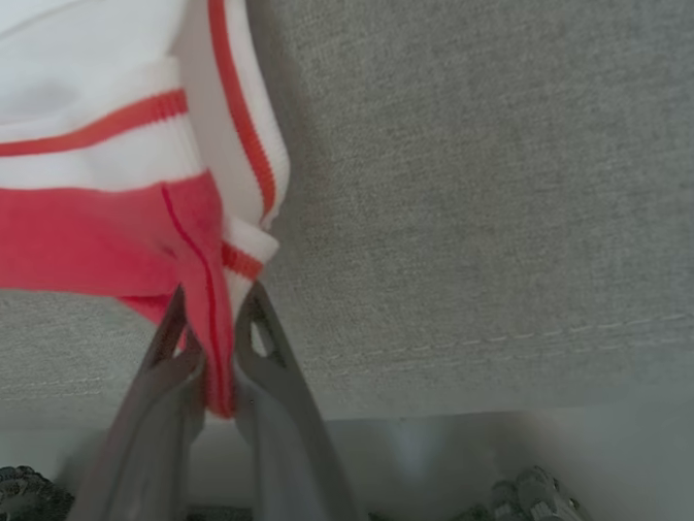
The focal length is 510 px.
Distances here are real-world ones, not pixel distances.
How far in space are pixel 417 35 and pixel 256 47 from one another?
0.040m

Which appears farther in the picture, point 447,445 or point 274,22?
point 447,445

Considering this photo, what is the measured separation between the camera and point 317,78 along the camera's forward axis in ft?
0.421

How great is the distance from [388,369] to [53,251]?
11.0 cm

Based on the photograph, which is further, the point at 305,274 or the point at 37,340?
the point at 37,340

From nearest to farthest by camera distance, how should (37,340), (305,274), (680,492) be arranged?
(305,274) → (37,340) → (680,492)

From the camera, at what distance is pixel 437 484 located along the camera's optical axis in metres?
0.453

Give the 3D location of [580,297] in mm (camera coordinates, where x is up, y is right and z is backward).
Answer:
(-9, 58, -144)

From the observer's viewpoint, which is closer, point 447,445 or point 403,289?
point 403,289

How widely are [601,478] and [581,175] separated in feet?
1.226

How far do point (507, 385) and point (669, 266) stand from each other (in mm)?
53

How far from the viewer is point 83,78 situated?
11.3cm

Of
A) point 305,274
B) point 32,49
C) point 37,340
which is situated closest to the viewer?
point 32,49

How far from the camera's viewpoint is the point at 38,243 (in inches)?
5.55

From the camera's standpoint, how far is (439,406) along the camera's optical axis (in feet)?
0.564

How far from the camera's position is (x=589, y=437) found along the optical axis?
426 millimetres

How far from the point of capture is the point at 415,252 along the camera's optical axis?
143mm

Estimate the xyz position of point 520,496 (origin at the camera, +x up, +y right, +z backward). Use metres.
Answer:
(-0.163, 0.116, -0.385)

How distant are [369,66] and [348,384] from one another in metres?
0.096

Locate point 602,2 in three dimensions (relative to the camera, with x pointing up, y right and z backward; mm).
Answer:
(54, 53, -114)

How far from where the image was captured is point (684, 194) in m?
0.125

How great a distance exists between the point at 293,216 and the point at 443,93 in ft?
0.163

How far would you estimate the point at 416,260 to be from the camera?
0.471 feet
